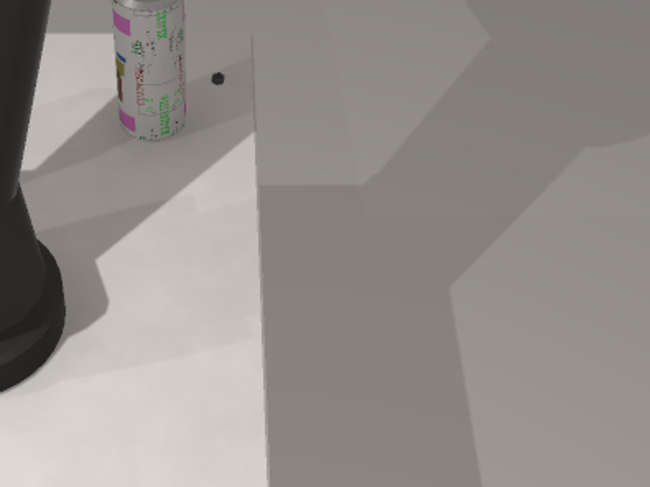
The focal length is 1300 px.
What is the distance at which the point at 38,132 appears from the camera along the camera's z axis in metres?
1.007

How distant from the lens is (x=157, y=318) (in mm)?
889

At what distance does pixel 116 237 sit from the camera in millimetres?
937

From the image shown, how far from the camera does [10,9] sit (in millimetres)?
659

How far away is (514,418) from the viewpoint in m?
1.898

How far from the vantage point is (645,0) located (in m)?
2.589

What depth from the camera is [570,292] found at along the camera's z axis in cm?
206.8

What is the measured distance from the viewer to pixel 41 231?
3.072ft

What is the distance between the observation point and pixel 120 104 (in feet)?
3.251
